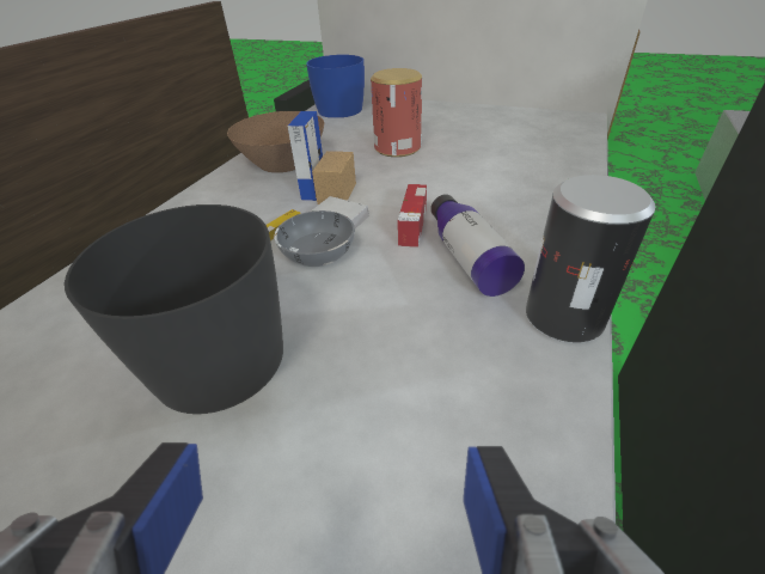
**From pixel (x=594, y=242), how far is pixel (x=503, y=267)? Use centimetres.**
10.0 centimeters.

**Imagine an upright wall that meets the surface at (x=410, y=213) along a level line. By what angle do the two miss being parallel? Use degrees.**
90°.

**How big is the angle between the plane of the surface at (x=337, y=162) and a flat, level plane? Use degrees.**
1°.

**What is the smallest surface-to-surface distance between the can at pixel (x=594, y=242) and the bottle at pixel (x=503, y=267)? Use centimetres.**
1.5 centimeters.

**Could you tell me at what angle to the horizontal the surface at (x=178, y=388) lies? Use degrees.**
83°.

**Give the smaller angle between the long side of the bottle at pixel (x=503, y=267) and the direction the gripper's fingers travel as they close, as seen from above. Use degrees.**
74°.

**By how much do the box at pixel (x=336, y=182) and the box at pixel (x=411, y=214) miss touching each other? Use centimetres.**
8.1 centimeters.

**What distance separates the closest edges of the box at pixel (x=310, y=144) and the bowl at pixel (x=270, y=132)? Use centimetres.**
2.1 centimeters.

